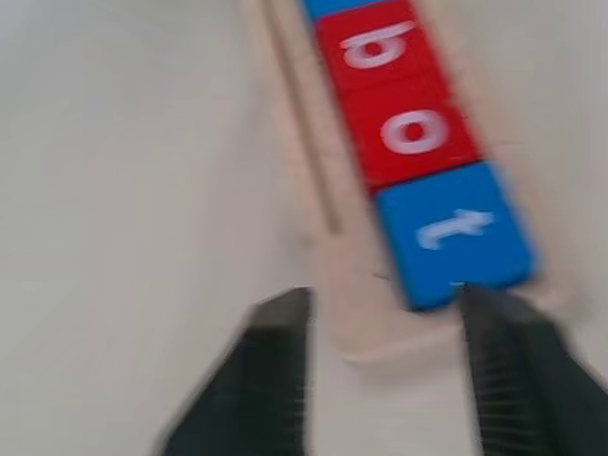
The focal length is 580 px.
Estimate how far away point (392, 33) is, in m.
0.174
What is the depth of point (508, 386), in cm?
7.5
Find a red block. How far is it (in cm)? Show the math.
Location: (409, 133)
Opposite edges: (353, 146), (460, 112)
Size in pixels = sqrt((460 - 353)^2 + (146 - 112)^2) = 112 px
Physical size: about 3.1 cm
Distance from the camera = focal length * physical size / size in pixels = 580 * 3.1 / 112 = 16.1 cm
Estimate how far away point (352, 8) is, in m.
0.179
